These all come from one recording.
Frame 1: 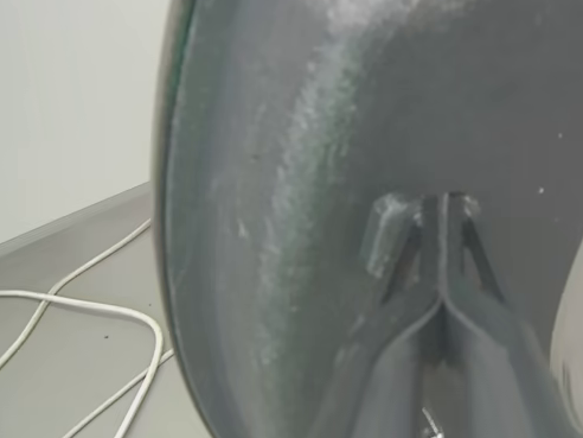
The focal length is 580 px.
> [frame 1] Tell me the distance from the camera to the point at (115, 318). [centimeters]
86.7 centimeters.
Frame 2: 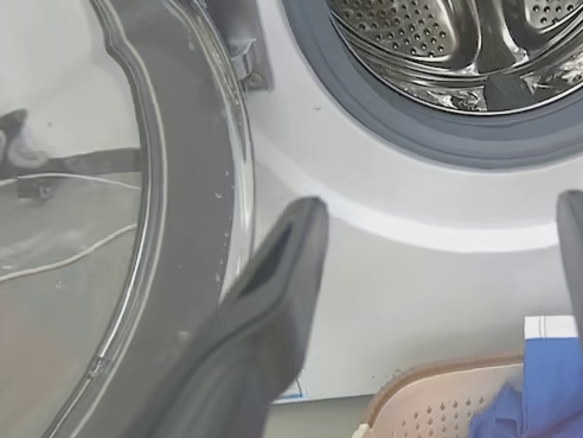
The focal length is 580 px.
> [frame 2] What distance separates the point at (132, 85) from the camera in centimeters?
31.6 centimeters.
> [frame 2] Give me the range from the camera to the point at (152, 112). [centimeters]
32.7 centimeters.
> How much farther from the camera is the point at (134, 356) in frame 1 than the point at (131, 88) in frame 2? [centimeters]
49.3 centimeters.
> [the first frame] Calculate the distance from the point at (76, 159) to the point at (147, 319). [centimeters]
24.4 centimeters.
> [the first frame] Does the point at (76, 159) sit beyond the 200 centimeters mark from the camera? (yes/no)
No.
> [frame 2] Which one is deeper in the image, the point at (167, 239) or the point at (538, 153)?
The point at (538, 153).
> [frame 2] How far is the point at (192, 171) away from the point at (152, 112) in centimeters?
3.8 centimeters.
